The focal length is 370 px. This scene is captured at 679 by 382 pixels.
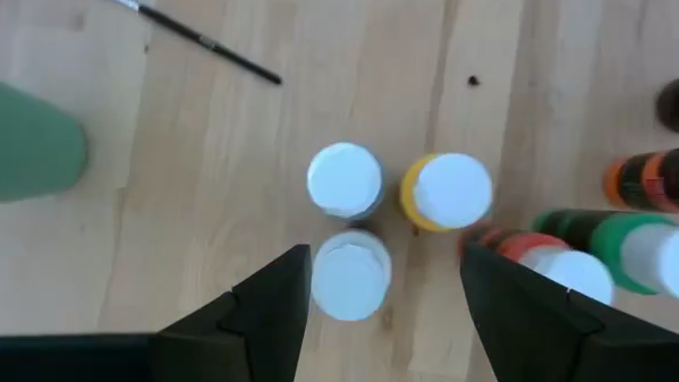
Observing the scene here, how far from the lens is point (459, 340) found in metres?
0.224

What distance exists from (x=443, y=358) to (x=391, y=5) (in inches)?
8.78

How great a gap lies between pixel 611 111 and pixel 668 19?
2.56 inches

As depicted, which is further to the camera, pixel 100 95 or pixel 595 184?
pixel 100 95

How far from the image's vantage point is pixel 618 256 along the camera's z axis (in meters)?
0.141

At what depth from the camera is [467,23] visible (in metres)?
0.225

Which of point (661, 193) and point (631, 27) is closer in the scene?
point (661, 193)

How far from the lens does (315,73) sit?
231 millimetres

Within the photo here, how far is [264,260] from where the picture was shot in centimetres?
23.3

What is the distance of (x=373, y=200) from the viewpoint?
0.132 m

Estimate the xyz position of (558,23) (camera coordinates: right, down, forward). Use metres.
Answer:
(0.135, -0.104, 0.221)

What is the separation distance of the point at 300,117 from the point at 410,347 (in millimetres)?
159

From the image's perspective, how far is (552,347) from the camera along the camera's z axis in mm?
64

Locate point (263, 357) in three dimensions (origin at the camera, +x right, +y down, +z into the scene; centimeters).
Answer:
(-1.4, 3.1, 6.7)

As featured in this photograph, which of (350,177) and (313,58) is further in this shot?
(313,58)

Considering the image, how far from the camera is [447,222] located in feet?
0.417

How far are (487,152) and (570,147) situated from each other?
51 millimetres

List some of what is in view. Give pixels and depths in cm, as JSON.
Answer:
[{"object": "white-capped bottle", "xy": [351, 276], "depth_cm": 12.9}, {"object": "yellow bottle", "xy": [446, 193], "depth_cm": 12.8}]
